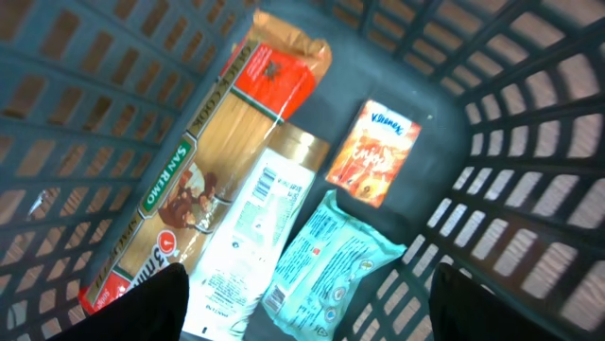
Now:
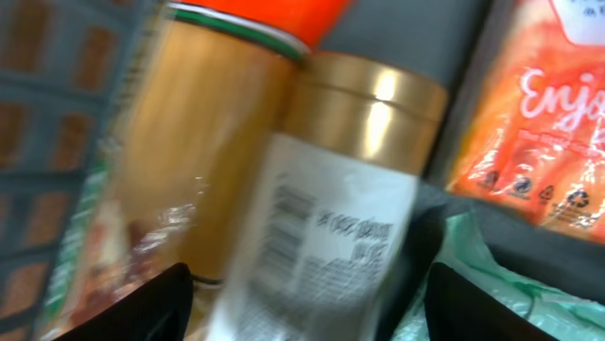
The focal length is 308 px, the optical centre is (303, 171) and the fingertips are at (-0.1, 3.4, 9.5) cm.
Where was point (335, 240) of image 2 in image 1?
[282, 188]
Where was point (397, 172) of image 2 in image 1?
[308, 169]
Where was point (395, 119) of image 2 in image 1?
[309, 151]
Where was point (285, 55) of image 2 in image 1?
[276, 121]
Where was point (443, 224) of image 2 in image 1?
[325, 193]
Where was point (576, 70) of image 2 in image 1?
[370, 145]
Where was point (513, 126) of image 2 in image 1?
[349, 160]
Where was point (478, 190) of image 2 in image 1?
[335, 180]
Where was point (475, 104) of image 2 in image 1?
[339, 151]
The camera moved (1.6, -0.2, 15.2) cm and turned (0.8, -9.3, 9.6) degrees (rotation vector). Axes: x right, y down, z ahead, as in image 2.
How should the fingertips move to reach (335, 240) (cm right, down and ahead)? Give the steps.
In image 1: (282, 188)
Lens distortion: small
Corrected for the turn = (282, 188) rotated by (-0.8, 9.3, -9.6) degrees = (335, 191)
Parallax in y = 191 - 240 = -49 px
Pixels from centre = 191 - 171 = 20 px
Depth = (focal length * move down - pixels from centre * move ahead) / parallax = (308 * (-0.2) - 20 * 15.2) / (-49) = (-61.6 - 304) / (-49) = -365.6 / (-49) = 7.5 cm
Right of the camera = (x - centre x) * depth / focal length = (335 - 303) * 7.5 / 308 = 0.8 cm
Down from the camera = (y - centre y) * depth / focal length = (240 - 171) * 7.5 / 308 = 1.7 cm
From the fingertips = (right, down, depth) - fingertips = (0.8, 1.7, 7.5) - (-0.1, 3.4, 9.5) = (0.9, -1.7, -2.0) cm
Between the fingers? no
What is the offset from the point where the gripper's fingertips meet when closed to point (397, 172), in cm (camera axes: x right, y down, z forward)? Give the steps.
In image 1: (308, 169)
Lens distortion: small
Corrected for the turn = (308, 169) rotated by (-0.8, 9.3, -9.6) degrees = (358, 168)
Parallax in x = 358 - 397 = -39 px
Pixels from centre = 358 - 303 = 55 px
Depth = (focal length * move right - pixels from centre * move ahead) / parallax = (308 * 1.6 - 55 * 15.2) / (-39) = (492.8 - 836) / (-39) = -343.2 / (-39) = 8.8 cm
Right of the camera = (x - centre x) * depth / focal length = (397 - 303) * 8.8 / 308 = 2.7 cm
Down from the camera = (y - centre y) * depth / focal length = (172 - 171) * 8.8 / 308 = 0.0 cm
From the fingertips = (right, down, depth) - fingertips = (2.7, 0.0, 8.8) - (-0.1, 3.4, 9.5) = (2.8, -3.4, -0.7) cm
Between the fingers? no
